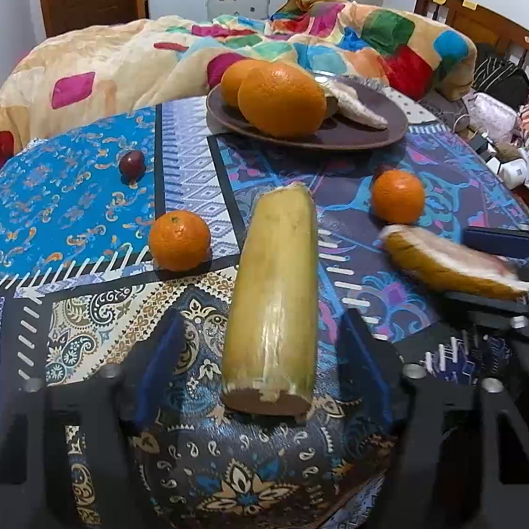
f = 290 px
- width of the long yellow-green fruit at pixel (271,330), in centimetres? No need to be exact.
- roughly 3 cm
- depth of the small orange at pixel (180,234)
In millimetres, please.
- The camera is 137 mm from the small orange at pixel (180,234).
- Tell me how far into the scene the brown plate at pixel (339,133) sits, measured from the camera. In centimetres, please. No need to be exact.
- Roughly 24 cm from the viewpoint.
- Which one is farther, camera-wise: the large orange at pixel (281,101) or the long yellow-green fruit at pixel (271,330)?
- That's the large orange.
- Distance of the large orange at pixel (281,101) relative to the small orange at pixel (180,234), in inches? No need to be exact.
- They're about 4 in apart.
